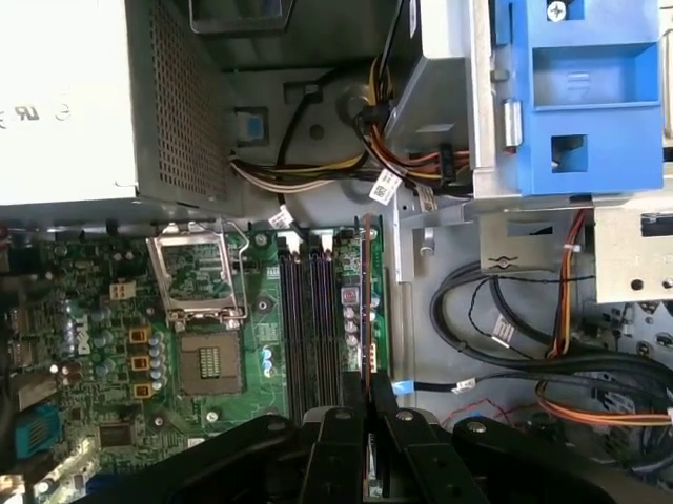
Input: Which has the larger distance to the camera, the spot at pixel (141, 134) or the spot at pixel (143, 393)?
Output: The spot at pixel (143, 393).
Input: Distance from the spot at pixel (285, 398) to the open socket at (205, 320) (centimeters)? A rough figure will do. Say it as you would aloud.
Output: Seven centimetres.
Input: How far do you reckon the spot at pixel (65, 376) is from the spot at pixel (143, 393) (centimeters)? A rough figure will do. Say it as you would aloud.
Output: Five centimetres.
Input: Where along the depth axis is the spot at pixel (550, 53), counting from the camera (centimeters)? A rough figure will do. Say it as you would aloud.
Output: Twelve centimetres.
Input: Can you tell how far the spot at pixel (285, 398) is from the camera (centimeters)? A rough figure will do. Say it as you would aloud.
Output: Twenty-eight centimetres.
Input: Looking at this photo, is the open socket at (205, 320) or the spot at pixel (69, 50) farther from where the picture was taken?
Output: The open socket at (205, 320).
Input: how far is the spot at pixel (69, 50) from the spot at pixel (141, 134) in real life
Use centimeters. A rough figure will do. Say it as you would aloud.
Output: Three centimetres.
